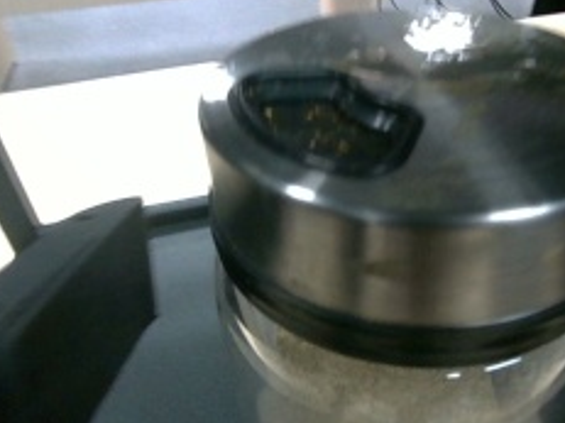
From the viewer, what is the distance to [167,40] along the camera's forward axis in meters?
2.080

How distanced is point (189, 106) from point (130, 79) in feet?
0.224

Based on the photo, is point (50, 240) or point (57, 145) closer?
point (50, 240)

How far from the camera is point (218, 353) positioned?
200 millimetres

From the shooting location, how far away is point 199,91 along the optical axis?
0.382 meters

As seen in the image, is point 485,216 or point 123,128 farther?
point 123,128

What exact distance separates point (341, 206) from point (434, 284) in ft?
0.059

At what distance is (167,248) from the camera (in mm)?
244

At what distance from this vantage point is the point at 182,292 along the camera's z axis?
22.4 cm

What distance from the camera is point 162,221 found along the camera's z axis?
0.838ft

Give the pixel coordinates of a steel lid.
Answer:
(426,204)

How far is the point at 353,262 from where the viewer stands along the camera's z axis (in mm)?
76

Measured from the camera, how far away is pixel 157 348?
20.3 centimetres

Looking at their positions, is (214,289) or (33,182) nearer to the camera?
(214,289)

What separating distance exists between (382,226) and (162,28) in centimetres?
228.9

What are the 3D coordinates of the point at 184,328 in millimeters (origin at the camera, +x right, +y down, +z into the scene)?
(-36, 44, 209)

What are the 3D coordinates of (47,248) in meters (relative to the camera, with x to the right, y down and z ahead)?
(-0.034, 0.005, 0.084)
